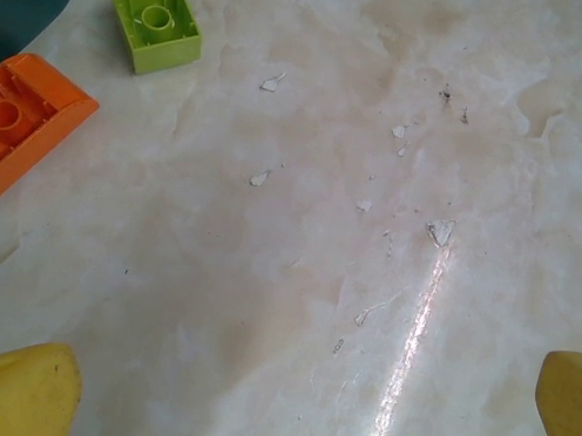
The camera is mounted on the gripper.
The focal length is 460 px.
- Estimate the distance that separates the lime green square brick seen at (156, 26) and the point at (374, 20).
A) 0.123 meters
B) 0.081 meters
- A
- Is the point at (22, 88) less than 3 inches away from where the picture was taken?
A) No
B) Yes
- A
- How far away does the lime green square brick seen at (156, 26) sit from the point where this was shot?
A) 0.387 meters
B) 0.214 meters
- B
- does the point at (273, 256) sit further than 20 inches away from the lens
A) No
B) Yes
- A
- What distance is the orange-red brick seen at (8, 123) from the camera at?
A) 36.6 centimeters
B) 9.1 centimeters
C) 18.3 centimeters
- C
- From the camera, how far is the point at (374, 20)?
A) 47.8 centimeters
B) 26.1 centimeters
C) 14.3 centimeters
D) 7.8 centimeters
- B
